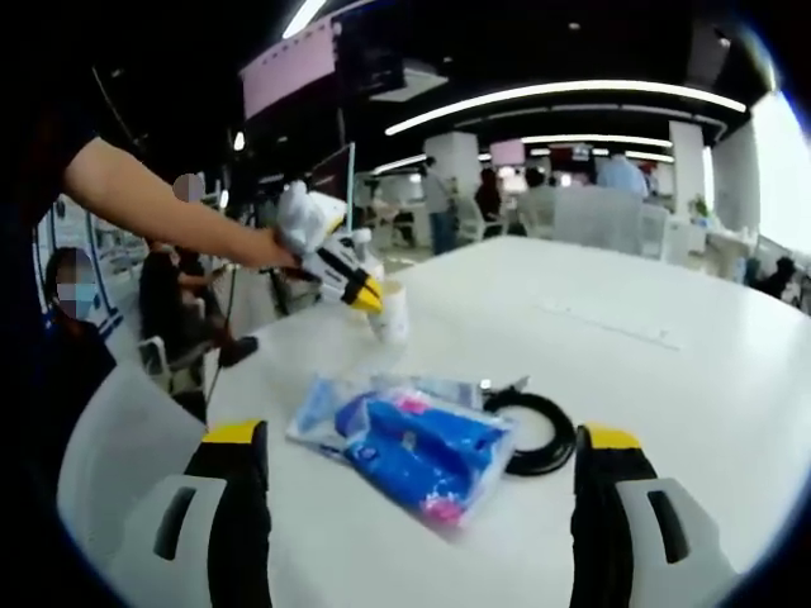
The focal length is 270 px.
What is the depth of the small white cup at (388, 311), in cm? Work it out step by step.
Real size ≈ 10.0 cm
Edge pixels: (388, 280), (388, 342)
Size in pixels = 342 − 280 = 62 px
Depth = focal length × real size / size in pixels = 270 × 10.0 / 62 = 43.5 cm
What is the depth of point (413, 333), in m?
0.458
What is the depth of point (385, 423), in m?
0.231
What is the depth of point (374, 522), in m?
0.171
